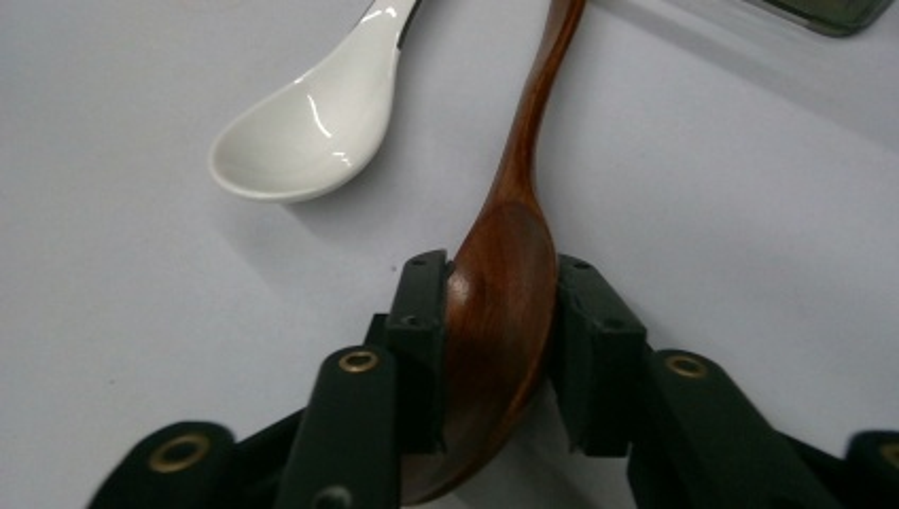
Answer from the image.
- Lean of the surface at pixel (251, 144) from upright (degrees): 68 degrees
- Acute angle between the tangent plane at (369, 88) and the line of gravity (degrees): 89 degrees
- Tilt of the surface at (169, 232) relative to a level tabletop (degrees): 0 degrees
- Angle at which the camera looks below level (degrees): 66 degrees
